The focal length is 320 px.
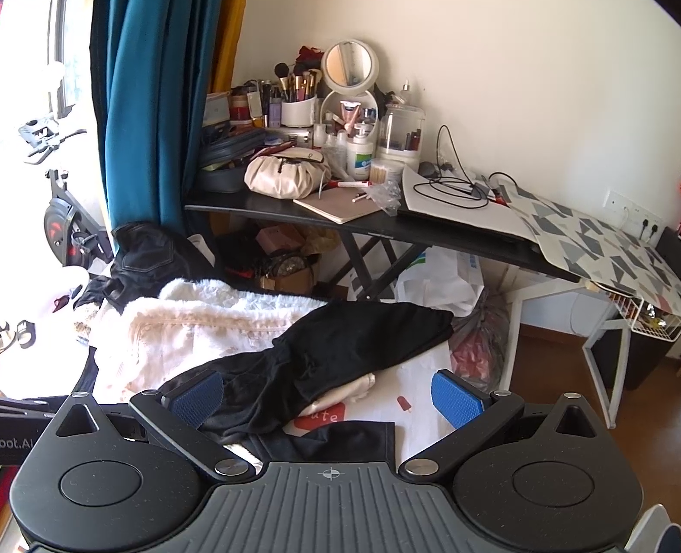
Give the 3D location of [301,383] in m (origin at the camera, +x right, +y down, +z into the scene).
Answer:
(-0.069, 0.190, 0.552)

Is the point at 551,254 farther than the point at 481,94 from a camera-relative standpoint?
No

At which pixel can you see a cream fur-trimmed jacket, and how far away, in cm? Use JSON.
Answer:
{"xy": [204, 323], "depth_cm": 60.4}

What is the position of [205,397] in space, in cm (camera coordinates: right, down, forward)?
(-4.8, 4.3, 10.1)

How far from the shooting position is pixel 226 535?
0.114ft

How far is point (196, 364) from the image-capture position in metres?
0.54

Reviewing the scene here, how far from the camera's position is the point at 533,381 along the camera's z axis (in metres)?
1.33

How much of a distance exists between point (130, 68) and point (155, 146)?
0.706ft

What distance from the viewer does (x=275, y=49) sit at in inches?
40.70

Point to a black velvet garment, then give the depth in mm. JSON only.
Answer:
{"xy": [342, 353], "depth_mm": 635}

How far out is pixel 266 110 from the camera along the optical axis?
3.243 feet

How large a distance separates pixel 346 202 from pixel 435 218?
0.23 meters

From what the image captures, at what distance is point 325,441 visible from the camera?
48.1 cm

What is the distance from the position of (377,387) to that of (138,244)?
0.68 m

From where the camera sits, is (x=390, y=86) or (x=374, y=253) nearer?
(x=390, y=86)

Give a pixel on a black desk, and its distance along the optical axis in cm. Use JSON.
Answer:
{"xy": [385, 228], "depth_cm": 74.3}

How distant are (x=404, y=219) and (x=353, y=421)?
19.11 inches

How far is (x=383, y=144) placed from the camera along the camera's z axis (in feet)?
3.37

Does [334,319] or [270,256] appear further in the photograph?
[270,256]

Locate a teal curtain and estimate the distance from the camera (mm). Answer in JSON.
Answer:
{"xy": [139, 111], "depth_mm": 549}

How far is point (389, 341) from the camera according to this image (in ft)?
2.33
